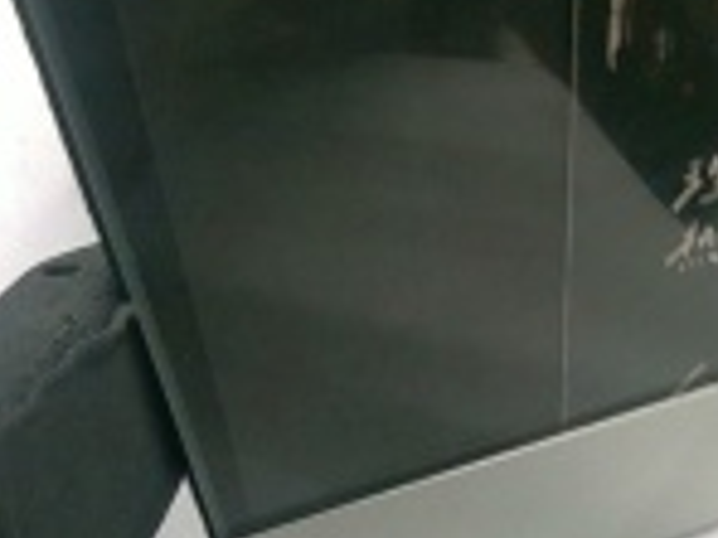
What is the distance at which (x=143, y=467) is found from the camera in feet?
0.296

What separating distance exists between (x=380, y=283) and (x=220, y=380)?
15mm

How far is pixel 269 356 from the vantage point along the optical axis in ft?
0.282

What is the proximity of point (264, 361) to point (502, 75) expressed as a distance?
3.0cm

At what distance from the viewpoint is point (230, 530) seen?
96 millimetres

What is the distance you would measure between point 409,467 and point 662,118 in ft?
0.129

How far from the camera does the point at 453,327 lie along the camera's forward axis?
9.0 centimetres

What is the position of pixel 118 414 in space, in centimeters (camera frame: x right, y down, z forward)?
(-1.9, 1.2, 8.7)

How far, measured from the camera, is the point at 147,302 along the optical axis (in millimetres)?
80

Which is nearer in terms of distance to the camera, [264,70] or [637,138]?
[264,70]

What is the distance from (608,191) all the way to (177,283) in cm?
3.6

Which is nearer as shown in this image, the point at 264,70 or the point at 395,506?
the point at 264,70

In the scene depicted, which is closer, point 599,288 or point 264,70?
point 264,70

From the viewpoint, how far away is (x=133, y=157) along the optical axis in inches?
2.87

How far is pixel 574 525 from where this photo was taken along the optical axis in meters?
0.123

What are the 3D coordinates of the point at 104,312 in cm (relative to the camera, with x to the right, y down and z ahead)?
(-2.0, 0.4, 8.8)

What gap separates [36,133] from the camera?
177 millimetres

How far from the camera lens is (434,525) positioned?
105 mm

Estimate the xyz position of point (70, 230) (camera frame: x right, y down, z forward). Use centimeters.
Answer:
(-4.3, -0.5, 16.5)

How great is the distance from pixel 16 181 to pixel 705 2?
11.8 centimetres
